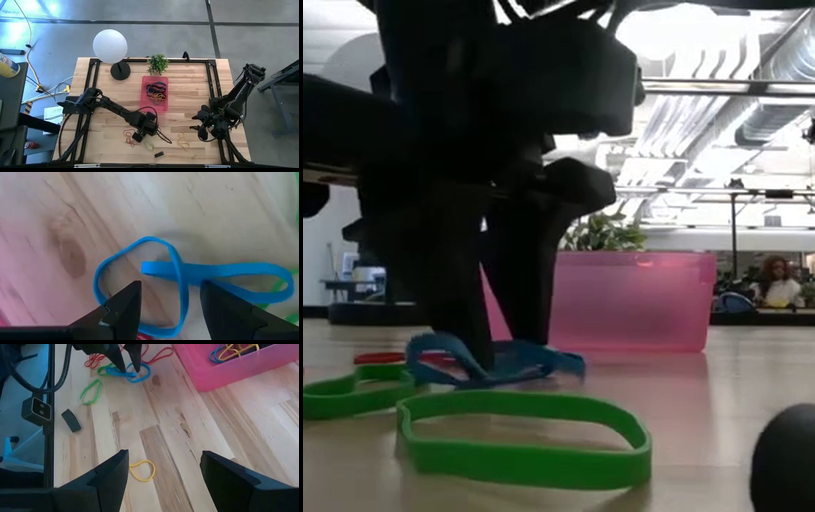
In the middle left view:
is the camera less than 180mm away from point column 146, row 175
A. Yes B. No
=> A
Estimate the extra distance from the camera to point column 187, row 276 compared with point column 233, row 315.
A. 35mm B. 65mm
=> A
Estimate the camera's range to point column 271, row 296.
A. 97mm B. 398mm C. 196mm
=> A
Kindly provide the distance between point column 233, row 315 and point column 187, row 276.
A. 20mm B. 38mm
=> B
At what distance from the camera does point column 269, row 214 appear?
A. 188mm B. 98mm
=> B
